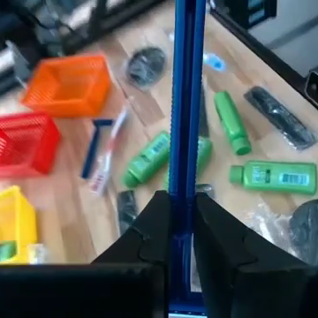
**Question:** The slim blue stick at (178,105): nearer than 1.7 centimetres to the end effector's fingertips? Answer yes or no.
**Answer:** no

